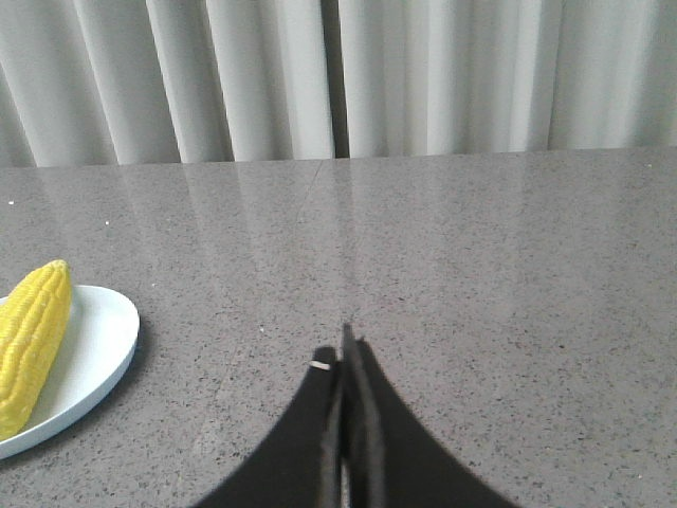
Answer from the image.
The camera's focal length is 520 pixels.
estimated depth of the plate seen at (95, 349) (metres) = 0.405
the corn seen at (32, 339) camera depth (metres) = 0.363
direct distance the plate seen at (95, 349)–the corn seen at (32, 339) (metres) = 0.051
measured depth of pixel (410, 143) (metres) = 0.767
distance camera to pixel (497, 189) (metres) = 0.619
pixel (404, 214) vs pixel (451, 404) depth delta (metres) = 0.251
